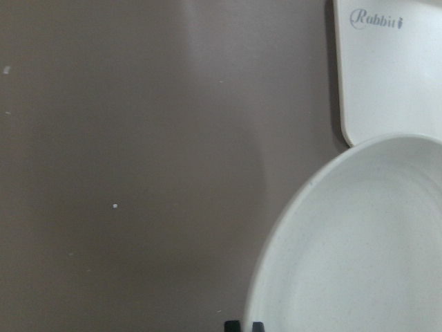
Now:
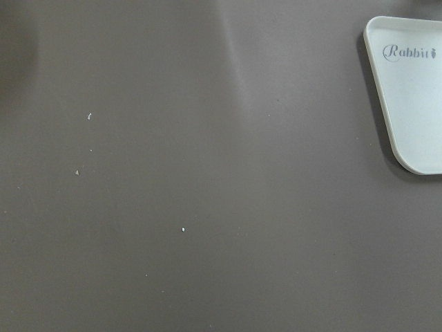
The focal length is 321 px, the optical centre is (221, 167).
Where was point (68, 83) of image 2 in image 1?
out of view
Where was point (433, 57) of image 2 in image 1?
[399, 27]
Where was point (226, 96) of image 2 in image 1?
[175, 55]
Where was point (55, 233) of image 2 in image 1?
out of view
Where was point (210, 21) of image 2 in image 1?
out of view
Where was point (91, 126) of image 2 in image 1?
[10, 82]
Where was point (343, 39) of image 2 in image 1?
out of view
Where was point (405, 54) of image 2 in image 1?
[372, 22]
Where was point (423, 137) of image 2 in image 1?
[374, 115]
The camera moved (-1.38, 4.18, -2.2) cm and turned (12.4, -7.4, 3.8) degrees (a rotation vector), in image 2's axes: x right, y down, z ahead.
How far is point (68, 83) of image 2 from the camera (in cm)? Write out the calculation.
Same point in image 1: out of view, so can't triangulate
Depth by eye ≈ 32.8 cm
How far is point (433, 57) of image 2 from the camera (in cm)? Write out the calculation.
Same point in image 1: (399, 27)
Lens distortion: small
Without the rotation = (399, 27) rotated by (-12.4, 7.4, -3.8) degrees = (434, 83)
Parallax in y = 83 - 57 = 26 px
Pixels from centre = 83 - 167 = -84 px
Depth = (focal length * move down - pixels from centre * move ahead) / parallax = (321 * 4.18 - (-84) * (-2.2)) / 26 = (1341.78 - 184.8) / 26 = 1156.98 / 26 = 44.5 cm
